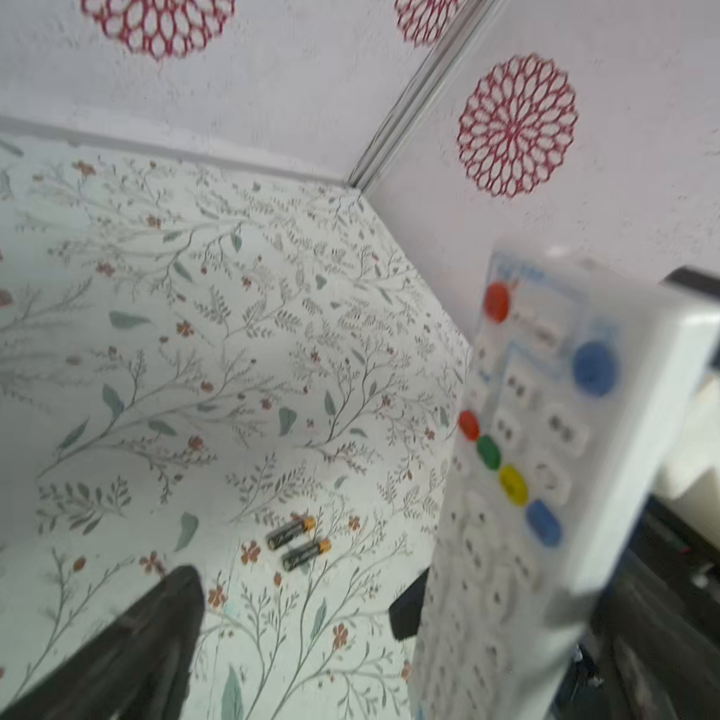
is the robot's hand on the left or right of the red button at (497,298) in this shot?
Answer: Left.
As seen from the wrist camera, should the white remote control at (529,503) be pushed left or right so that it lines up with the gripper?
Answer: Left.
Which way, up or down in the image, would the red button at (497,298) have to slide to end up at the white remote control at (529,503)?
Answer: Down.
